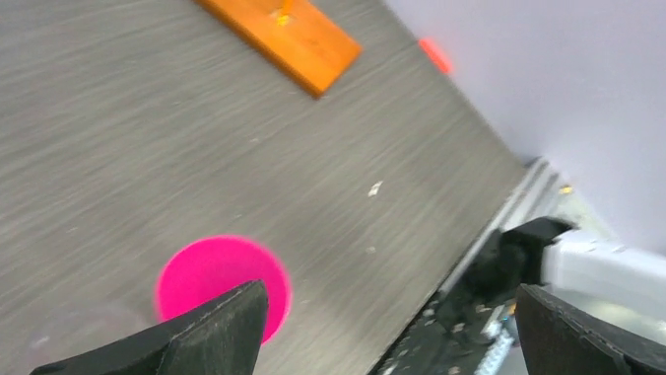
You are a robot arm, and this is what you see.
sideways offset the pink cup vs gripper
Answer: left by 12.4 centimetres
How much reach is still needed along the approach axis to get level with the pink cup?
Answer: 10.7 centimetres
